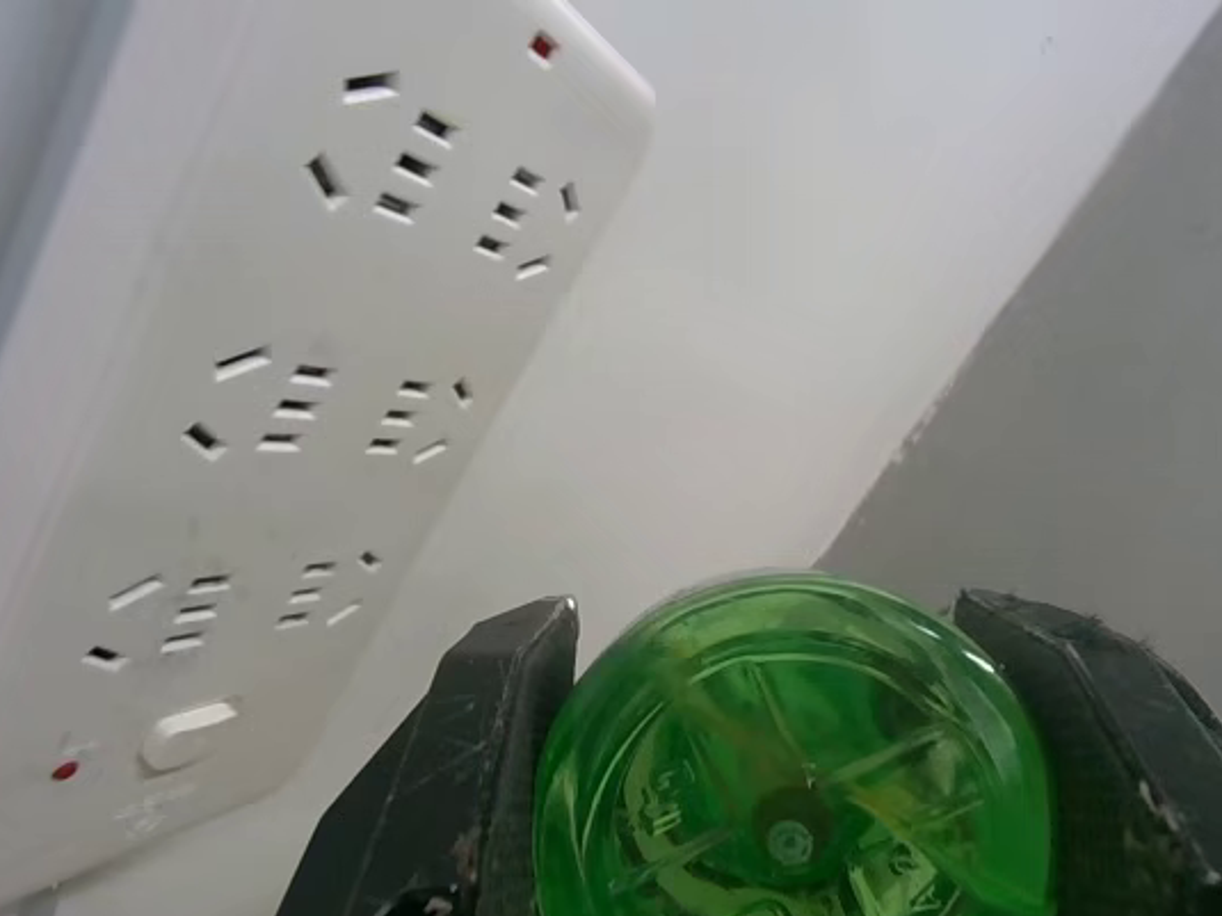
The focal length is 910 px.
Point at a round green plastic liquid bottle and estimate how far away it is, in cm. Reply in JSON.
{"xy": [796, 857], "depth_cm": 7.9}
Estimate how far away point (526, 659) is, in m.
0.08
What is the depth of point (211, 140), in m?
0.10
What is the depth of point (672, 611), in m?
0.08
